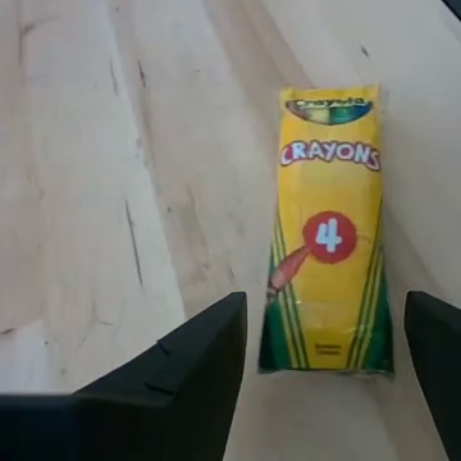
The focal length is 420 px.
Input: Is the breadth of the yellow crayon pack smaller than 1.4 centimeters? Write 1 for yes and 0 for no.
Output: 0
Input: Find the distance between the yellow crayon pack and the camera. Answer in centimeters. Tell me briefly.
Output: About 9.7 centimeters.
